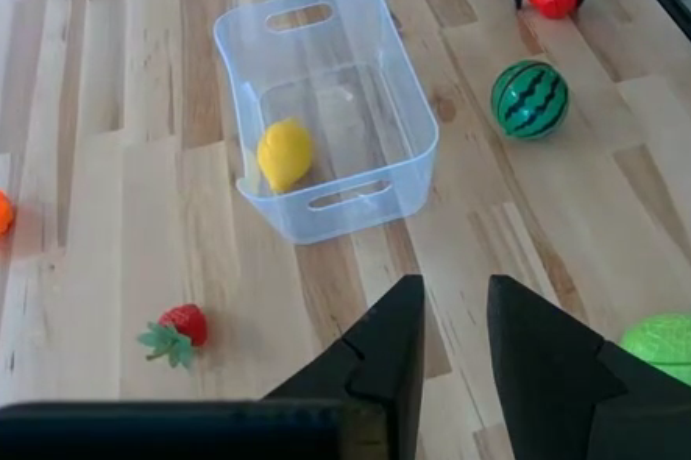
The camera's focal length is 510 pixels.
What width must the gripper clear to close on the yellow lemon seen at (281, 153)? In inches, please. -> about 1.8 in
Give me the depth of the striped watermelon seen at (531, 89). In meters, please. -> about 0.395 m
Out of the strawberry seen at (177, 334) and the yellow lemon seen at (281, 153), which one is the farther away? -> the yellow lemon
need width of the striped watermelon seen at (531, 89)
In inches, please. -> about 2.4 in
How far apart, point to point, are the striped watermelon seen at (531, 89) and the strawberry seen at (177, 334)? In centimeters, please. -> about 31.0 cm
